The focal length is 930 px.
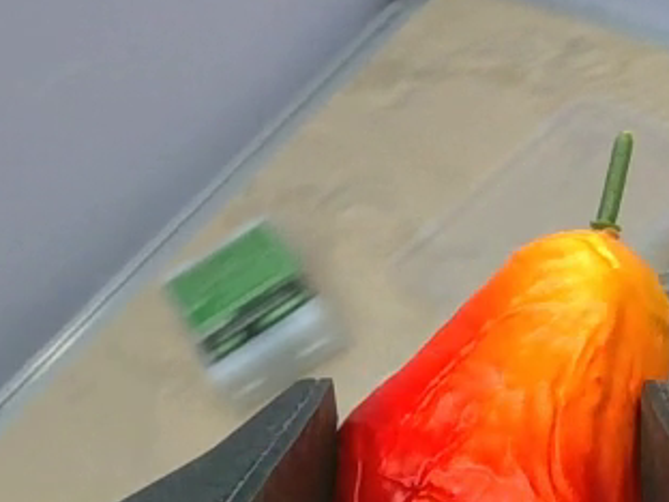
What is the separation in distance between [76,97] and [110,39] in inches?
1.87

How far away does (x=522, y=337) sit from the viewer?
13.5cm

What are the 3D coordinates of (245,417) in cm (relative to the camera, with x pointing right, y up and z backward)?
(-5.4, -10.6, -61.3)

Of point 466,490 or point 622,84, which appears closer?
point 466,490

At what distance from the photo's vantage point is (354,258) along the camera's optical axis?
0.66 metres

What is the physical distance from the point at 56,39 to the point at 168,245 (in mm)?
168

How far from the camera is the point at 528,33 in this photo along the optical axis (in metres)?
0.74

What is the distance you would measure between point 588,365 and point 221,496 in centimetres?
5.9

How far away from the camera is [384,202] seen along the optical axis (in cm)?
68.5

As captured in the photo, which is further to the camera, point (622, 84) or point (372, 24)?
point (372, 24)

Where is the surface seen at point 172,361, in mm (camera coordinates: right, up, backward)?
(-106, -75, -661)

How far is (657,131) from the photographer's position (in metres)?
0.64

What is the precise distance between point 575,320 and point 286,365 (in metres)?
0.47

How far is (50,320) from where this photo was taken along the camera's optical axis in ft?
2.49

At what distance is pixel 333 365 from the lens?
2.020 ft

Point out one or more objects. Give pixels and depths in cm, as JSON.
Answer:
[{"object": "red-orange pear-shaped fake fruit", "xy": [513, 473], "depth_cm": 12.2}]

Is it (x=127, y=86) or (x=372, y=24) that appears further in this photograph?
(x=372, y=24)

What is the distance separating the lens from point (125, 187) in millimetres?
761
